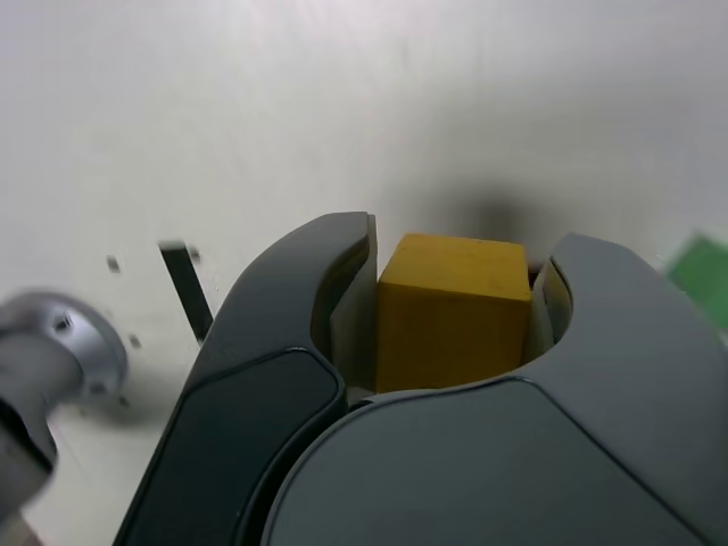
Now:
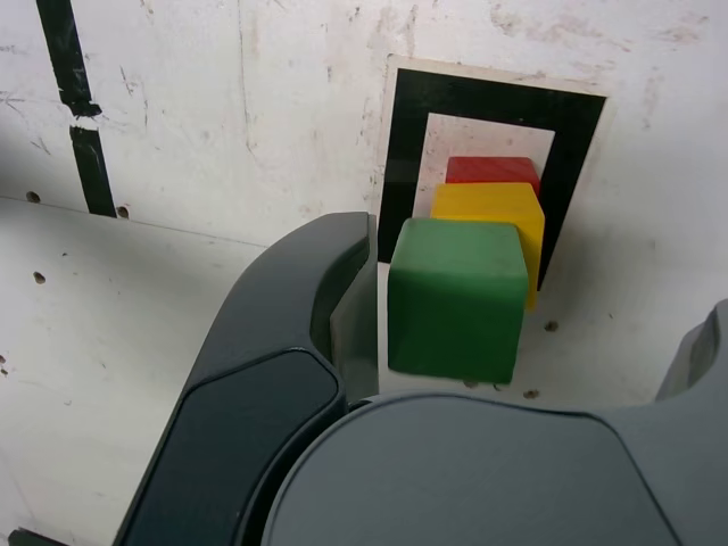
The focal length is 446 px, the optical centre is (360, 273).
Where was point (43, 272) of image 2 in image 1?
hidden
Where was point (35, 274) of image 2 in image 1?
hidden
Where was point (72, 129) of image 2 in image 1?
hidden
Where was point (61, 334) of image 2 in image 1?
hidden
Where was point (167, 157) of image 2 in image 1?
hidden
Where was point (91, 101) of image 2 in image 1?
hidden
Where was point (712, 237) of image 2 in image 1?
out of view
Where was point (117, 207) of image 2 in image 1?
hidden
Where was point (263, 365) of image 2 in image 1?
on the gripper
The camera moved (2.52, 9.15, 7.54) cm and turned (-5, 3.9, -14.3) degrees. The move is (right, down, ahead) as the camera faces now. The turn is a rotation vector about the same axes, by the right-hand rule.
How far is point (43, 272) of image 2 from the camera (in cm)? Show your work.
Match in image 1: hidden, so can't triangulate
Estimated depth ≈ 32.6 cm
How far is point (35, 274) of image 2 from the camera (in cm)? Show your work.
Match in image 1: hidden, so can't triangulate
Estimated depth ≈ 32.9 cm
